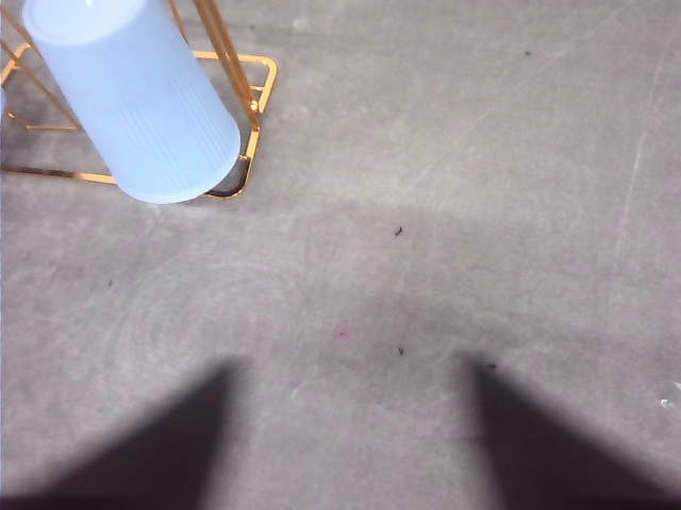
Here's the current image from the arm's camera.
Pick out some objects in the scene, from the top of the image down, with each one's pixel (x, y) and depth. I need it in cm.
1. light blue plastic cup: [142, 97], 23.2 cm
2. gold wire rack: [253, 100], 35.3 cm

